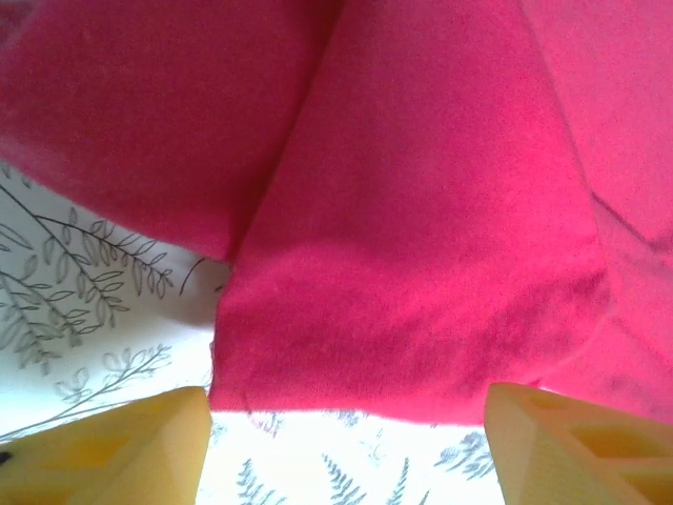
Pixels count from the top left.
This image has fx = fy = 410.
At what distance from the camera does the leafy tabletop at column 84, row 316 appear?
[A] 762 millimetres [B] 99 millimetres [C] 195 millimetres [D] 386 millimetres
B
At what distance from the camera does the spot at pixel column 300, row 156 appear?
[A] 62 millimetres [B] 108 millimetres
B
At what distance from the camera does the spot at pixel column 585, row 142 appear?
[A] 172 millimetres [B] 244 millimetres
A
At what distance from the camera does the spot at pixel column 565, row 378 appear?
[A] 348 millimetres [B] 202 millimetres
B
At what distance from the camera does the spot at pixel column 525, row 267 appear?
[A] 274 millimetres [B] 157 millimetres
B
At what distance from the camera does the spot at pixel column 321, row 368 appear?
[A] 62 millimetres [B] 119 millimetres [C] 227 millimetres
B
